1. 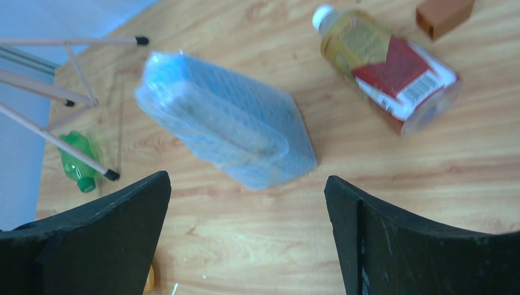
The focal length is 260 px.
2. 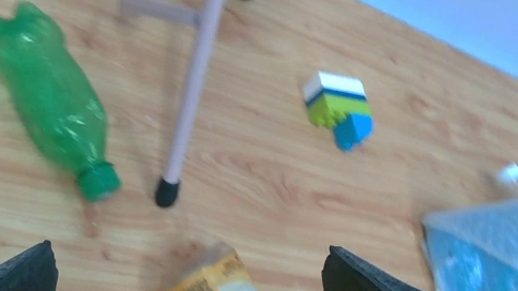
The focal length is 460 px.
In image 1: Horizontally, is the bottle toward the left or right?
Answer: right
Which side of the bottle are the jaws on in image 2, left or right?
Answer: right
